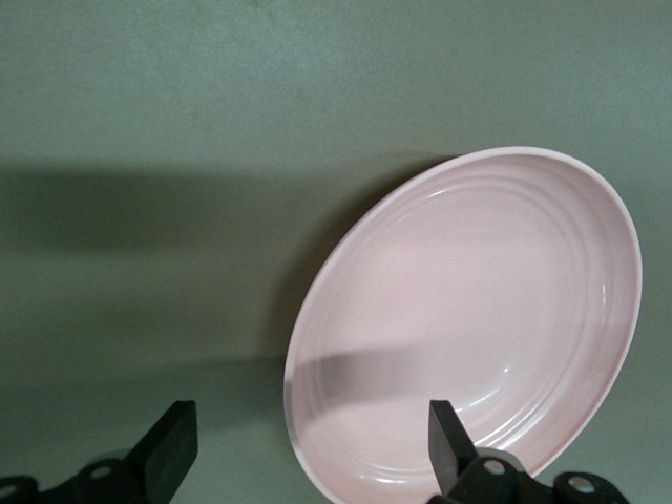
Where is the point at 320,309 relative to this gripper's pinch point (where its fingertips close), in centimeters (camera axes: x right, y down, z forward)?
(0.3, -4.0, 0.4)

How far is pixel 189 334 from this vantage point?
166 mm

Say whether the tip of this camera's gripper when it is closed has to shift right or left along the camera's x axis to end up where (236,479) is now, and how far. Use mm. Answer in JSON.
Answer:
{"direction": "left", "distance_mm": 39}

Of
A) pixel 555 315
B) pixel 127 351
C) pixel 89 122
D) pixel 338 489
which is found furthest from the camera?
pixel 555 315

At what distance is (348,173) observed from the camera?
0.169m

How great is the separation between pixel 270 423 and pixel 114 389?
0.070m

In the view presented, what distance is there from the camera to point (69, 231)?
14.1cm

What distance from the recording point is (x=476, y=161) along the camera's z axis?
16.5cm

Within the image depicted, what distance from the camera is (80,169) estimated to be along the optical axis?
0.137 meters

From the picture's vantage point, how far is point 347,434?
0.200m

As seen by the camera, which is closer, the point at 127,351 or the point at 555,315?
the point at 127,351

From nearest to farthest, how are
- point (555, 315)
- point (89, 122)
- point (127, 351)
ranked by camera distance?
point (89, 122), point (127, 351), point (555, 315)

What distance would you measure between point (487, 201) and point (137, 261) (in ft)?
0.501

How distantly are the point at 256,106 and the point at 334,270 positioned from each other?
0.221 ft

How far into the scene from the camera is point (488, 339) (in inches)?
8.61

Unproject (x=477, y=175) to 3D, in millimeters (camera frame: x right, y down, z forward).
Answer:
(61, -35, 178)

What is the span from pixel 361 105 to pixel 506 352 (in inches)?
6.10

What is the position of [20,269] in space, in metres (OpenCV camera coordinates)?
(-0.110, 0.004, 0.139)

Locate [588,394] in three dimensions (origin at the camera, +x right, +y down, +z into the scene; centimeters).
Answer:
(14.6, 8.1, 23.7)

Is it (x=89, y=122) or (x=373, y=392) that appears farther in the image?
(x=373, y=392)

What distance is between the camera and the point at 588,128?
0.674 ft

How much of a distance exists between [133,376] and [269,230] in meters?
0.080

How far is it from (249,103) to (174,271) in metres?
0.069

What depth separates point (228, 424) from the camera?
0.184 metres

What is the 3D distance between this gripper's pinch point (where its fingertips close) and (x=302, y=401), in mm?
10

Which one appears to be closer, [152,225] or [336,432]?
[152,225]

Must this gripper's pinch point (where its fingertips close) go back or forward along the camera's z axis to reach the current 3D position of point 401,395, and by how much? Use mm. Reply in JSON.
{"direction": "forward", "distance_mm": 45}
